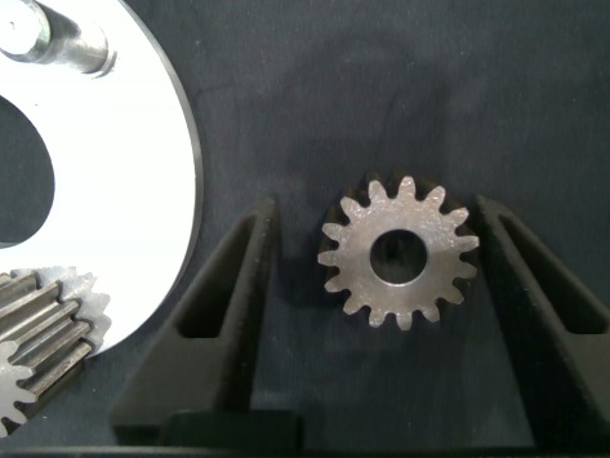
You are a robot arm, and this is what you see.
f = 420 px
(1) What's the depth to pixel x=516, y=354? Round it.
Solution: 4 in.
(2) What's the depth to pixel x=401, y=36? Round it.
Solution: 5 in.
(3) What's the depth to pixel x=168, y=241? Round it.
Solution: 5 in.
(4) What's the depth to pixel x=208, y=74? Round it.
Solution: 5 in.
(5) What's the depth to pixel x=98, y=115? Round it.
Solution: 5 in.
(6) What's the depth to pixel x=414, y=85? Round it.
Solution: 5 in.
